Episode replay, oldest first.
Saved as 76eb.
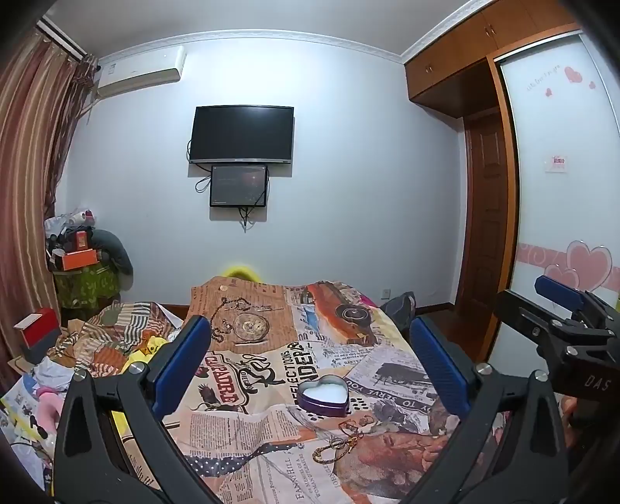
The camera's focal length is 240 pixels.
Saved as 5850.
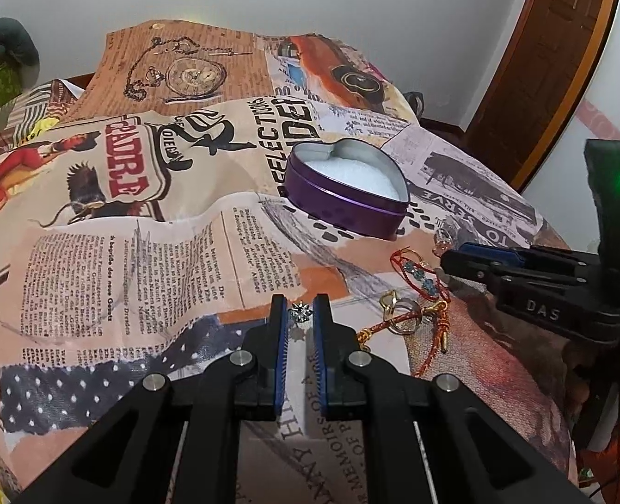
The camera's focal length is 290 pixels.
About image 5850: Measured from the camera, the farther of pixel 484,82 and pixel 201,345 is pixel 484,82.
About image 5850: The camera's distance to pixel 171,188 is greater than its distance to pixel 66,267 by 0.08 m.
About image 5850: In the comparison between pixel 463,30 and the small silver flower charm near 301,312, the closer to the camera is the small silver flower charm near 301,312.
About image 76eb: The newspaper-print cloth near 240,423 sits 0.32 m from the camera.
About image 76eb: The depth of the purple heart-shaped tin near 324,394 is 0.39 m.
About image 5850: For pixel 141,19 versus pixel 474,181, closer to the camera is pixel 474,181.
